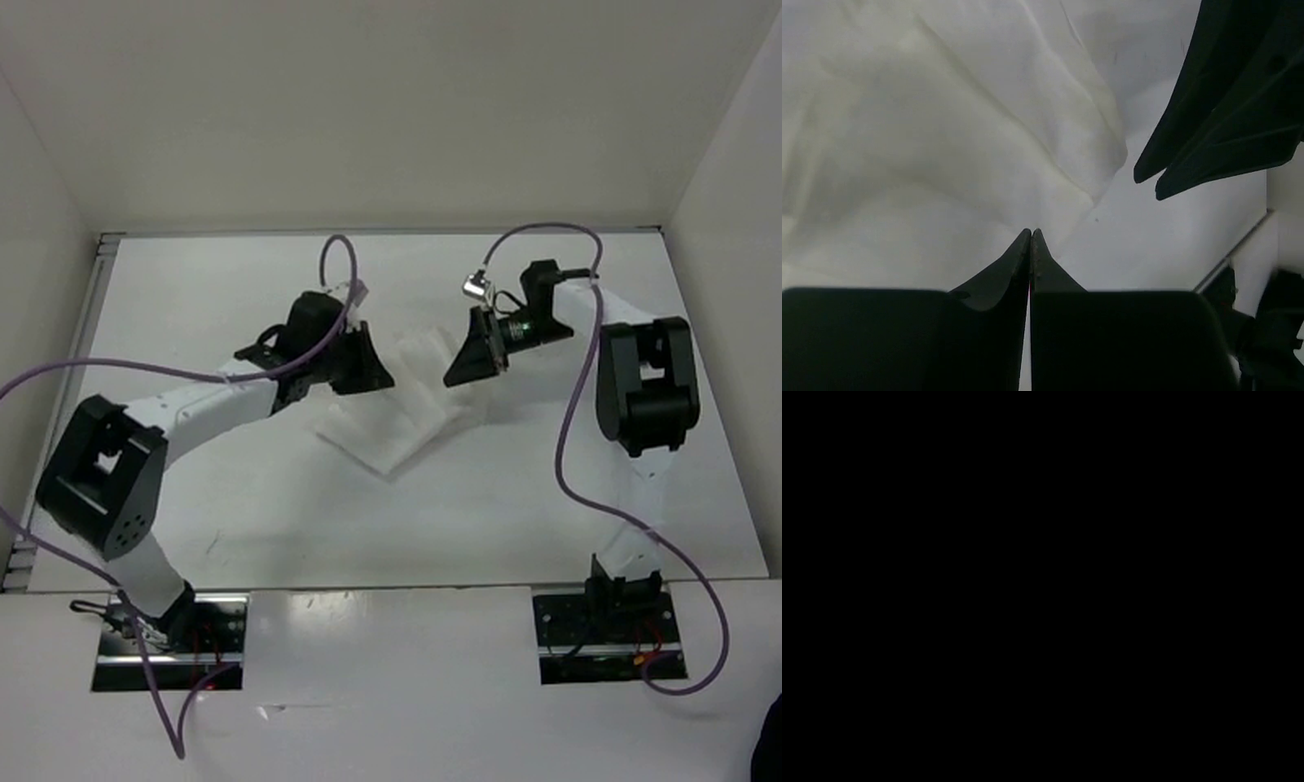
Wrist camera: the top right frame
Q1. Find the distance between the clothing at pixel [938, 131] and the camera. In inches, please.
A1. 8.6 inches

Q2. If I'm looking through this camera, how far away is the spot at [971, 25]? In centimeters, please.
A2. 22.0 centimeters

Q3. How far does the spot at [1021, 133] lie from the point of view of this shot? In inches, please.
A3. 10.2 inches

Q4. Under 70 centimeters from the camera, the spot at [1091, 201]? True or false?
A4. true

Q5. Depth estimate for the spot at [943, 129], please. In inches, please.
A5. 8.6 inches

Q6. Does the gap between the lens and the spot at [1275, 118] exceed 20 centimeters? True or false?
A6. false

